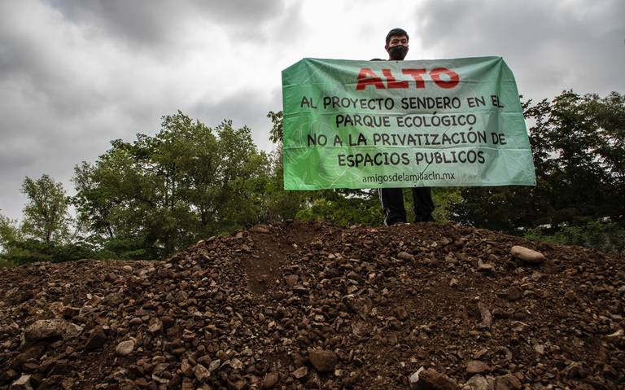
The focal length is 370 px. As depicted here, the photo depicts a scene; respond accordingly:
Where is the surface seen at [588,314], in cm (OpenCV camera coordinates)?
(192, 83, 259)

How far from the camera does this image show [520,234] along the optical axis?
16172 mm

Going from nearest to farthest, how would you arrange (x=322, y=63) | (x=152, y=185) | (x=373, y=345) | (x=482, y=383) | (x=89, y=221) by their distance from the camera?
(x=482, y=383) < (x=373, y=345) < (x=322, y=63) < (x=152, y=185) < (x=89, y=221)

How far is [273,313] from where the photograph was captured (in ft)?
9.14

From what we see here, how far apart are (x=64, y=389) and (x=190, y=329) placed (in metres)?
0.77

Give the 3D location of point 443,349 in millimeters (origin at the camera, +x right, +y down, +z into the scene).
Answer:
(825, 977, 2348)

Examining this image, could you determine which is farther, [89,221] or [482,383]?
[89,221]

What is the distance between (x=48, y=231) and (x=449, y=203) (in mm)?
26550

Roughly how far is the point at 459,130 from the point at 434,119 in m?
0.31

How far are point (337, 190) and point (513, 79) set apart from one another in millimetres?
7757

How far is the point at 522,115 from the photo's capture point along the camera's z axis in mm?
4387

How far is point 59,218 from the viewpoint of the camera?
28.4m

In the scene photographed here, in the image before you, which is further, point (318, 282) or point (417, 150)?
point (417, 150)

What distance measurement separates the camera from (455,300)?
2.78 m

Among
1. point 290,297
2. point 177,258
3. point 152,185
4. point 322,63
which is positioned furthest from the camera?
point 152,185

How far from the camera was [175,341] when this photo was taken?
97.3 inches

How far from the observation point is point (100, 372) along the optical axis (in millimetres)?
2311

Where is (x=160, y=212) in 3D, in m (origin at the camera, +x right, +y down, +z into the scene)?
(-8.12, 0.96, 19.89)

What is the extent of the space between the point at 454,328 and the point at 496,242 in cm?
137

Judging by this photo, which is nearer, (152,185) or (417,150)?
(417,150)

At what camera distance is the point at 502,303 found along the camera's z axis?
2705 millimetres

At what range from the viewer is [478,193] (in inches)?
681

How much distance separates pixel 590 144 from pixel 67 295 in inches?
851
